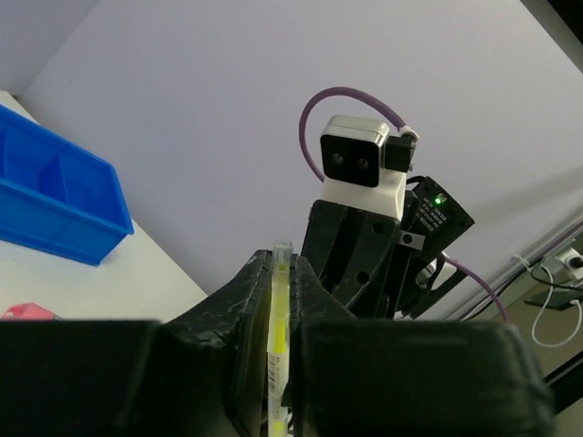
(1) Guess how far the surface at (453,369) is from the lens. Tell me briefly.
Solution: Its depth is about 1.2 inches.
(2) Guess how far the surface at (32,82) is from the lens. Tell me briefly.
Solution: Its depth is about 31.5 inches.
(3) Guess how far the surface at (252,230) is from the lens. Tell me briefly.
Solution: Its depth is about 32.2 inches.
